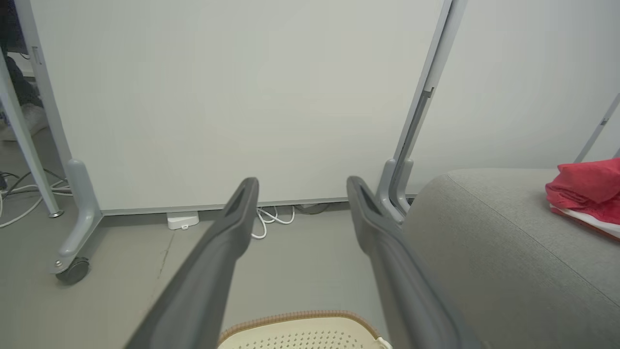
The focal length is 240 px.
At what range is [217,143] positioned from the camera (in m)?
0.654

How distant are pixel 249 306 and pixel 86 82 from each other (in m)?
0.640

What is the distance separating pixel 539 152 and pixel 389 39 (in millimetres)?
970

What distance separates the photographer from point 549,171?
637 millimetres

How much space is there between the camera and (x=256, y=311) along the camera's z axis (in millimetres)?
549

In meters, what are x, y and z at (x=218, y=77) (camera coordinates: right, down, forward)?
(-0.226, -0.226, 0.574)

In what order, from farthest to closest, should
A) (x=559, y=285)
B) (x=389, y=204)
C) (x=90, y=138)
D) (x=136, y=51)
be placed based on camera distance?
1. (x=389, y=204)
2. (x=90, y=138)
3. (x=136, y=51)
4. (x=559, y=285)

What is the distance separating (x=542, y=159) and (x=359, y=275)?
109.8 centimetres

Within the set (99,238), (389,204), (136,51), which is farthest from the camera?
(389,204)

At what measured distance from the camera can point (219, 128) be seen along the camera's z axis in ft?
2.084

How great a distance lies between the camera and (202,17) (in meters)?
0.507

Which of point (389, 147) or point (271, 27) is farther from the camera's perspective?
point (389, 147)

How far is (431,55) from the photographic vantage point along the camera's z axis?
0.695 m

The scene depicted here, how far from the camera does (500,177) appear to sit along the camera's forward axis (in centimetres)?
54.6

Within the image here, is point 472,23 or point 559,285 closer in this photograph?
point 559,285

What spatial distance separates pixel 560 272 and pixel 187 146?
80.7 cm

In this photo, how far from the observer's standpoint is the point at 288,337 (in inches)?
16.22

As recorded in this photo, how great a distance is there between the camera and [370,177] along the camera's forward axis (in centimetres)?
86.5

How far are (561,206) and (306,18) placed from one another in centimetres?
65.2

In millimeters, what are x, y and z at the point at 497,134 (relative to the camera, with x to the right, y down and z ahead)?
(742, -139, 914)

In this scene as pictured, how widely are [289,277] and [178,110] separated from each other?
52.8 cm

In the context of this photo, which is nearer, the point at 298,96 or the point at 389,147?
the point at 298,96

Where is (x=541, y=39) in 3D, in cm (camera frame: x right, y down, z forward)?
(77.6, -43.7, 74.1)
